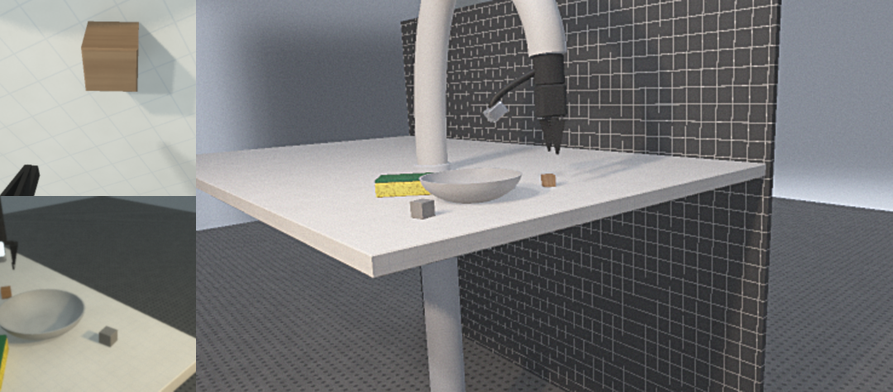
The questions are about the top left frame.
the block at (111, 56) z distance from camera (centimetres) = 13.8
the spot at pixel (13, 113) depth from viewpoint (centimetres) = 20.2
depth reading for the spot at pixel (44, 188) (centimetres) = 25.1
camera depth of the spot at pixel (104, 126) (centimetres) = 20.1
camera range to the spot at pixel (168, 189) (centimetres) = 23.9
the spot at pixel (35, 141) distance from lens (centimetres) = 21.7
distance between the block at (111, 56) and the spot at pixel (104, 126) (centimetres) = 7.2
